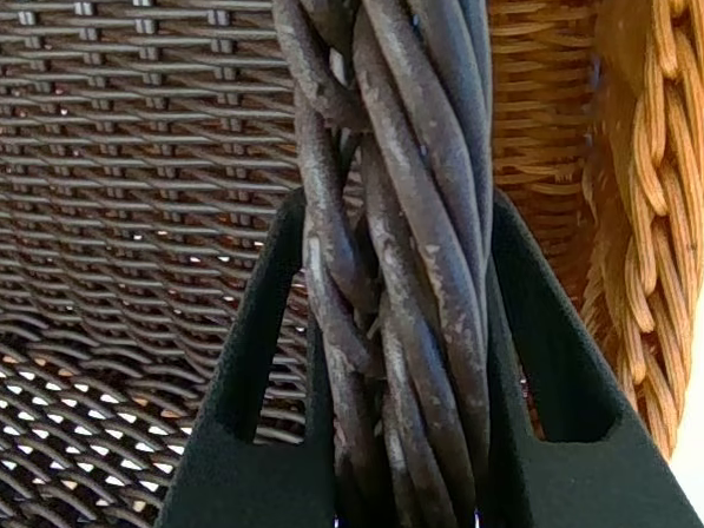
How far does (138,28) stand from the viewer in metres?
0.205

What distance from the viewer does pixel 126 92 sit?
8.43 inches

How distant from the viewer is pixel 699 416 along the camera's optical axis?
0.270m

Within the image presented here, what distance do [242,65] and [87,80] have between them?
5.0 cm

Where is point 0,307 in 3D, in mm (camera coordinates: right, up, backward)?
(-122, -15, -258)

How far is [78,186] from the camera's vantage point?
23.1 centimetres

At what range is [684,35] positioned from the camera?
0.507 feet

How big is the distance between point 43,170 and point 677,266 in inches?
7.20

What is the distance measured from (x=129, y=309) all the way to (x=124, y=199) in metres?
0.036

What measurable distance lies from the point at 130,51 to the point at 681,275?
0.154 m

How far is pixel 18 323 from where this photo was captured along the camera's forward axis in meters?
0.254

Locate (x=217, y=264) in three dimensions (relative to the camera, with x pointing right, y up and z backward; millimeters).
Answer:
(-40, 0, -222)

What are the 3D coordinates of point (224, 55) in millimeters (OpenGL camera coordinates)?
(-34, 56, -201)

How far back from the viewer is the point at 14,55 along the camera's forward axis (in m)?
0.223

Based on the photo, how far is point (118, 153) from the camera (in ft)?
0.728

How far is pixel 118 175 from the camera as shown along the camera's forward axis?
22.4 centimetres
